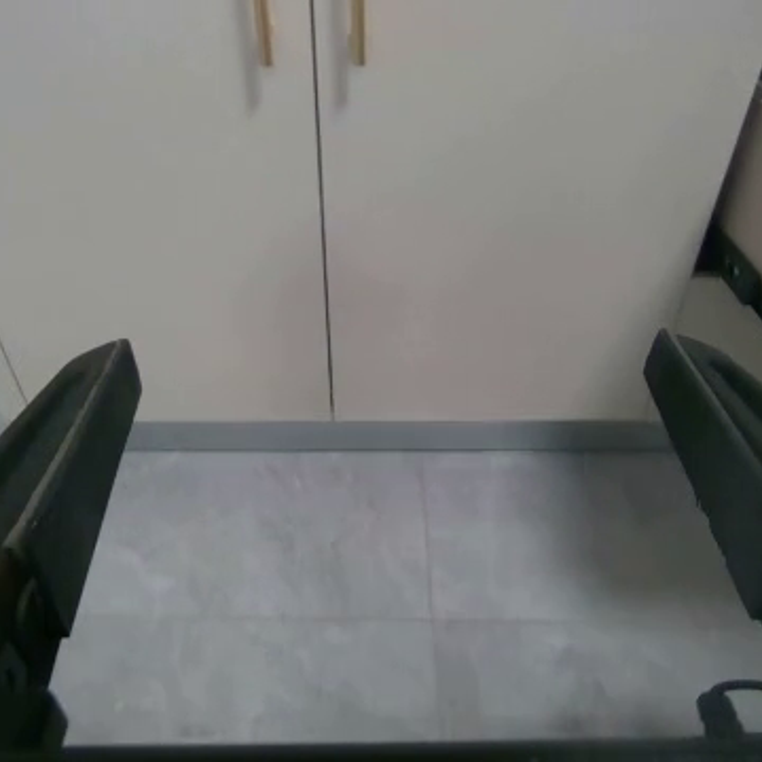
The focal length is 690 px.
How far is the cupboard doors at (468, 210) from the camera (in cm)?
72.4
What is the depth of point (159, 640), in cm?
79.6
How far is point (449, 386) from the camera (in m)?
0.883
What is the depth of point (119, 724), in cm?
72.4
